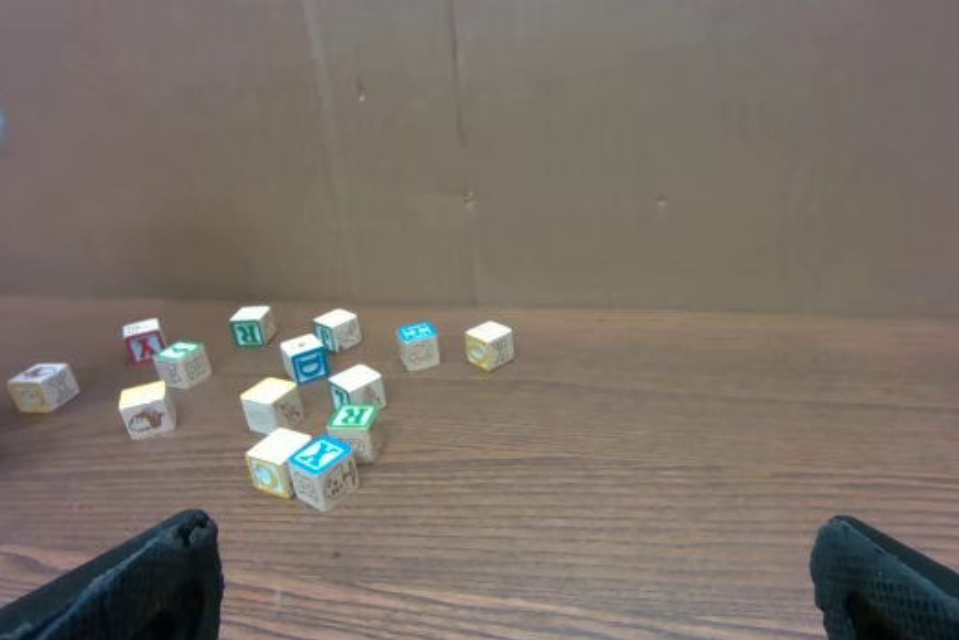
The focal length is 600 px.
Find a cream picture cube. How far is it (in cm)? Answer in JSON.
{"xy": [272, 404], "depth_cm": 43.4}
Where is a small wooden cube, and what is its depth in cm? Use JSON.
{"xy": [44, 386], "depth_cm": 48.1}
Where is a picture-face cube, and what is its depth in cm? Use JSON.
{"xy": [325, 479], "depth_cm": 36.2}
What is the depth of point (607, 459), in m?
0.407
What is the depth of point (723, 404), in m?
0.461
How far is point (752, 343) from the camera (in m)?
0.550
